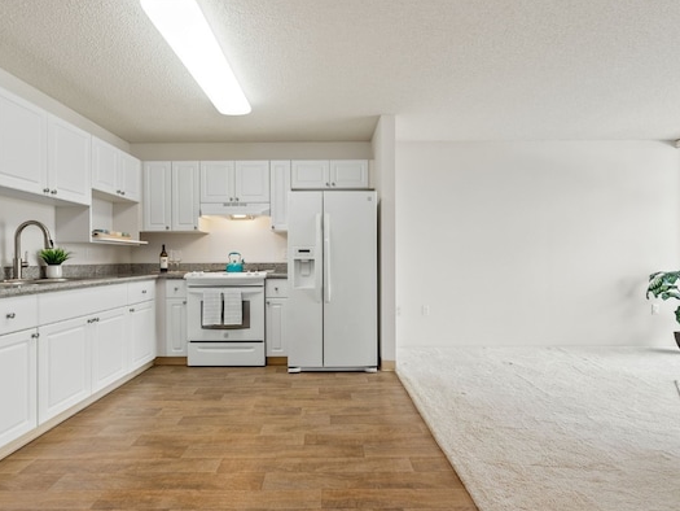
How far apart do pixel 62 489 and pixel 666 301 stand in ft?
20.7

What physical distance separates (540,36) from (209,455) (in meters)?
3.24

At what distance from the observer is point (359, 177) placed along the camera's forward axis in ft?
16.0

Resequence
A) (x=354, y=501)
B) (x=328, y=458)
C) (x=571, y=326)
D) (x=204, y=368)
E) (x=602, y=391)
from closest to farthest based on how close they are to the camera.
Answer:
(x=354, y=501)
(x=328, y=458)
(x=602, y=391)
(x=204, y=368)
(x=571, y=326)

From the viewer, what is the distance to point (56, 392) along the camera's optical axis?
2630 mm

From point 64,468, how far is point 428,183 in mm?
4514

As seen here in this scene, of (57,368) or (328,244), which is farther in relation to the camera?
(328,244)

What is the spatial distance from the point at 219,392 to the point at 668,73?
436 cm

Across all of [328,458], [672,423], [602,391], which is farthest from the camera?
[602,391]

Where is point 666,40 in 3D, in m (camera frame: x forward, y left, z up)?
(2.90, -2.14, 1.41)

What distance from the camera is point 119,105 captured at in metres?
3.89

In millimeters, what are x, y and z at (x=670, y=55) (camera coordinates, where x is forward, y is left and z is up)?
(3109, -2321, 1407)

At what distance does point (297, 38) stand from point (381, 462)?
2578 mm

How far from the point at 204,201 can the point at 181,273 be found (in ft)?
2.76

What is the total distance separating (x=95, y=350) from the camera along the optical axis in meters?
3.11

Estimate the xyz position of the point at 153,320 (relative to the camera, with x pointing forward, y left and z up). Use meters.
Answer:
(4.29, 1.89, -0.66)

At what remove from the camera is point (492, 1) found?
7.93 feet

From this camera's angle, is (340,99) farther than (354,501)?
Yes

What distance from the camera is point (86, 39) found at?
8.94ft

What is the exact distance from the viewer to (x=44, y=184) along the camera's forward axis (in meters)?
3.09

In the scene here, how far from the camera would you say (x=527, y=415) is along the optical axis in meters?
2.97

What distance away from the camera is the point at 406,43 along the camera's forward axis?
2852 millimetres
